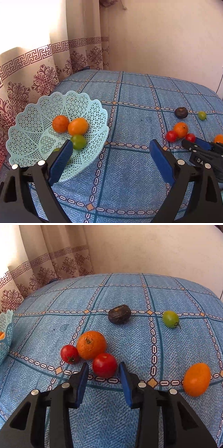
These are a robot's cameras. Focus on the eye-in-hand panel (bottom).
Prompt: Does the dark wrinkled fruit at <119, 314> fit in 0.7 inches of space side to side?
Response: No.

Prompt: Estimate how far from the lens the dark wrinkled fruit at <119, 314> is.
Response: 6.2 inches.

